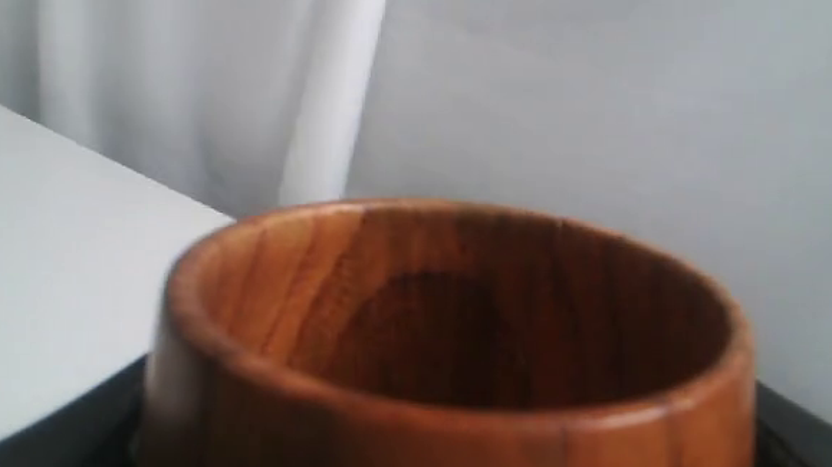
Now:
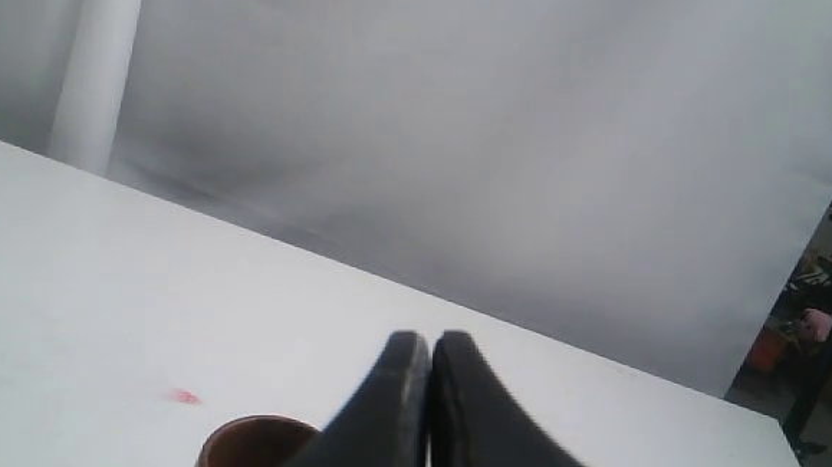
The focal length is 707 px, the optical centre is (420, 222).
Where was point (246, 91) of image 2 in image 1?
[494, 145]
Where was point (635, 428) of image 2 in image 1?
out of view
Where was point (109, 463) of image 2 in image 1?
out of view
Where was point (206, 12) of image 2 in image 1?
[449, 50]
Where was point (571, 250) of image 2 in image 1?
out of view
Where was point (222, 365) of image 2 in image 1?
out of view
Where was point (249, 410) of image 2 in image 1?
out of view
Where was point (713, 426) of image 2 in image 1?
out of view
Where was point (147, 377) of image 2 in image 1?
out of view
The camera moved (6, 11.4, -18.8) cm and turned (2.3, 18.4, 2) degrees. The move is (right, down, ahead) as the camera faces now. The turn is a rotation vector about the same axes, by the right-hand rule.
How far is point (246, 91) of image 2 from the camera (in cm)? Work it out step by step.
Same point in image 1: (494, 145)
Lens distortion: small
Corrected for the turn = (494, 145) rotated by (-2.3, -18.4, -2) degrees = (262, 174)
Disparity in y = 174 - 91 = 83 px
Pixels from centre = 174 - 222 = -48 px
Depth = (focal length · move down - pixels from centre · move ahead) / disparity = (707 · 11.4 - (-48) · (-18.8)) / 83 = (8059.8 - 902.4) / 83 = 7157.4 / 83 = 86.2 cm
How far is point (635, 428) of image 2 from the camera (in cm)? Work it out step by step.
Same point in image 1: out of view, so can't triangulate
Depth by eye ≈ 62.2 cm
